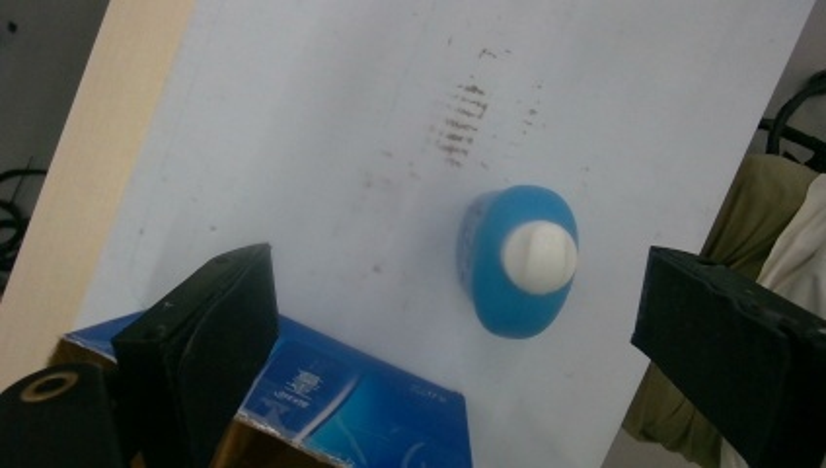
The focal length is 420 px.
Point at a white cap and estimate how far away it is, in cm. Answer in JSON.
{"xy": [540, 248], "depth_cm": 18.3}
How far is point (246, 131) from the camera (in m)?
0.385
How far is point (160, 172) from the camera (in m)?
0.390
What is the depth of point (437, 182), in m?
0.377
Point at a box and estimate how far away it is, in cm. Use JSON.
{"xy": [336, 410], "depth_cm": 26.8}
